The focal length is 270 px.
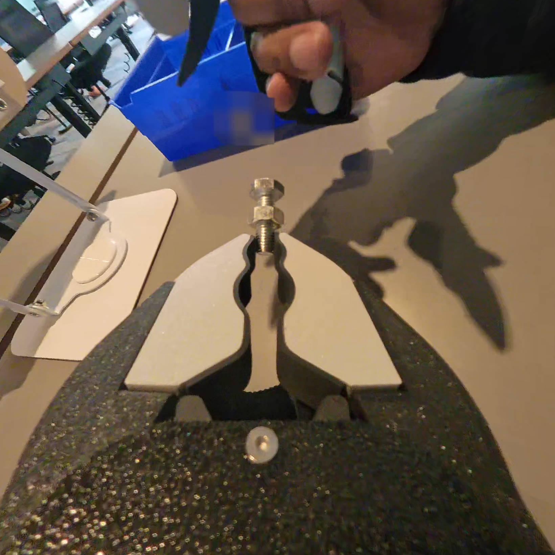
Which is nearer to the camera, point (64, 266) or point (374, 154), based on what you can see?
point (374, 154)

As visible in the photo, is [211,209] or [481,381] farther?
[211,209]

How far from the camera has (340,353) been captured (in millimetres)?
72

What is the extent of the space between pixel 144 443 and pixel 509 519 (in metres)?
0.062

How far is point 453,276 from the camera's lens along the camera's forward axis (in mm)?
192

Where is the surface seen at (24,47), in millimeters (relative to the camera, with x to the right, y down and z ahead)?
(-2111, -1926, 2045)

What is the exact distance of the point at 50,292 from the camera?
1.056 ft

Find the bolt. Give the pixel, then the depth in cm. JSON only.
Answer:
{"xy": [266, 217], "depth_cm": 12.8}

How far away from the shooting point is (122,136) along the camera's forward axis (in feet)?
1.655

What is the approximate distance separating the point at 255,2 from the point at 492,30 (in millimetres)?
163

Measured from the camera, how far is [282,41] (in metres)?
0.119

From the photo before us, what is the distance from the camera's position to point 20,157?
1664mm

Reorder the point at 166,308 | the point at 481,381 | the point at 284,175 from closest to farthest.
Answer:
the point at 166,308 < the point at 481,381 < the point at 284,175

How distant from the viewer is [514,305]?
17.3cm

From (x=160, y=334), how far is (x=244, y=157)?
0.316 m

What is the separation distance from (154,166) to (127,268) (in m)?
0.196

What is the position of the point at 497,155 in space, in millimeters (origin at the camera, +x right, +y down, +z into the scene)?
(179, -101, 225)

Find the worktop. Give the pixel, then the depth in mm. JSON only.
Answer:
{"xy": [397, 189], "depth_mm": 240}

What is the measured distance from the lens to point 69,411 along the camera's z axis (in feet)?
0.188
